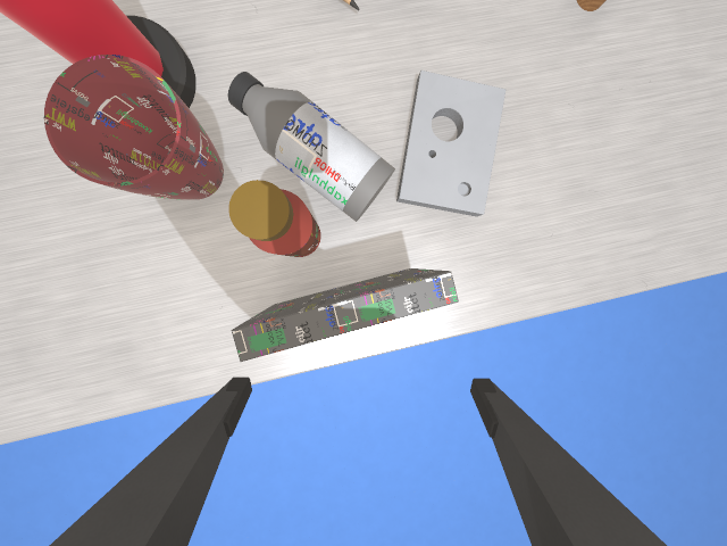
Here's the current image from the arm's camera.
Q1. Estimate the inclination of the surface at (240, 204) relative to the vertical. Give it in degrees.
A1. 90

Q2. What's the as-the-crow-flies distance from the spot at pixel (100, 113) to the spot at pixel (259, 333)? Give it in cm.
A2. 19.6

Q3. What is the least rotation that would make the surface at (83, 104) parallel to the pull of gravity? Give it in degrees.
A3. 4

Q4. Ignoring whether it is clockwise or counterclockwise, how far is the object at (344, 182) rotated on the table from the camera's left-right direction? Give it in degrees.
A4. 37

